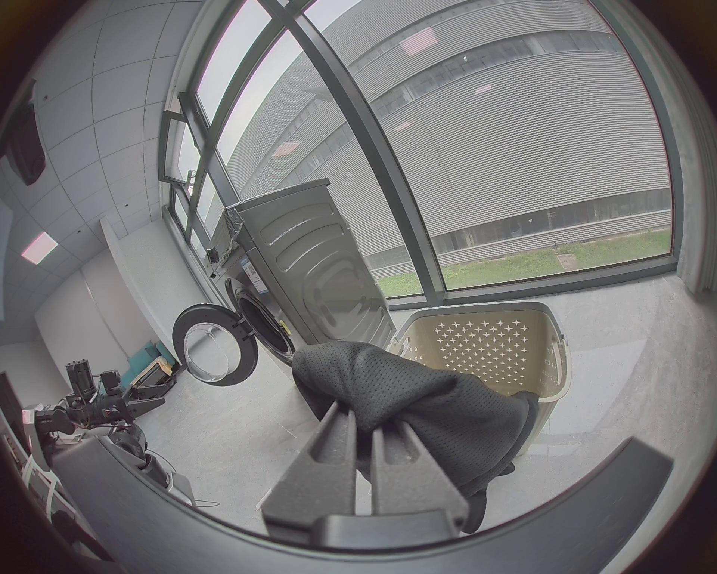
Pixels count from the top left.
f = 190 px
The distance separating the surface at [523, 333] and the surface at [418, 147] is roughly 85.6 cm.
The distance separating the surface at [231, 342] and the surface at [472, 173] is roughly 134.3 cm.
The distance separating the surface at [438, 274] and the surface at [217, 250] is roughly 102.3 cm.
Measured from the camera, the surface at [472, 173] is 71.0 cm away.
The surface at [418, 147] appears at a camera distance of 75.5 cm.
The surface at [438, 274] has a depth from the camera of 103.3 cm.
